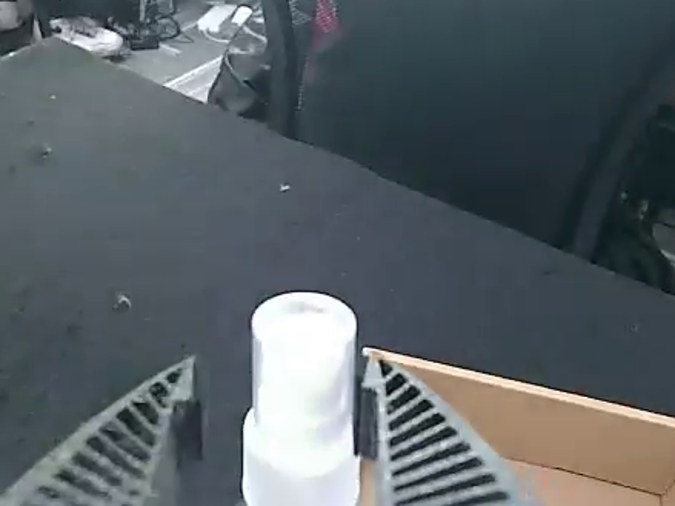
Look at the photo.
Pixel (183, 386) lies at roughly 11.2 centimetres from the camera.
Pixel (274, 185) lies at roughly 48.3 centimetres from the camera.
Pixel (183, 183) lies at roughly 48.1 centimetres from the camera.
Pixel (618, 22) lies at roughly 54.6 centimetres from the camera.
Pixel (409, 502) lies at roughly 9.2 centimetres from the camera.
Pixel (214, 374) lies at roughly 36.9 centimetres from the camera.
